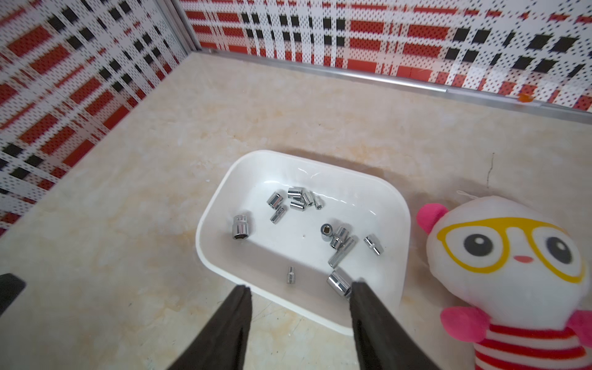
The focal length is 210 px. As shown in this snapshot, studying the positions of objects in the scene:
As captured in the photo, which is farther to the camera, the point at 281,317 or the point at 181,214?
the point at 181,214

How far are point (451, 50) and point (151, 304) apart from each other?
2.143ft

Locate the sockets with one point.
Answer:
(339, 238)

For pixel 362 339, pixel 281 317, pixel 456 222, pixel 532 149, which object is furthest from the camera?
pixel 532 149

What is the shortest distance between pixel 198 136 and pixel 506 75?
0.618 m

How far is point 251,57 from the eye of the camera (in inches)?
23.81

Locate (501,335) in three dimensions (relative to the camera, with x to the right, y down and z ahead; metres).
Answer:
(0.181, 0.127, 0.183)

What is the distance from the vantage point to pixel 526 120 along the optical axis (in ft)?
1.157

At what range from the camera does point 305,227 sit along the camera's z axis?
1.029 ft

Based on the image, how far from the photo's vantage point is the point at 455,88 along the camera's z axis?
430 mm

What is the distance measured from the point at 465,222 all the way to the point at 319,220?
17.4 cm

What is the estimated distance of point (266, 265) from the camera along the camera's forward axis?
0.296 meters

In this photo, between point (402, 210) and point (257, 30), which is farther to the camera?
point (257, 30)

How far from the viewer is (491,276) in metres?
0.191

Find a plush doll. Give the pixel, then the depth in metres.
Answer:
(506, 253), 0.189 metres

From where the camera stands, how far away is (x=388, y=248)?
26.1 cm

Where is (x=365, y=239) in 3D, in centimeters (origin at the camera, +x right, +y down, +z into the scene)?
(9.5, 7.4, 28.8)

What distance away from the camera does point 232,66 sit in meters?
0.557

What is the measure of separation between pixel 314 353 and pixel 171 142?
0.447 m

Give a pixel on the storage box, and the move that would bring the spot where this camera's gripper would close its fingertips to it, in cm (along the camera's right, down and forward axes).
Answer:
(208,221), offset (-12.0, -0.1, 18.6)
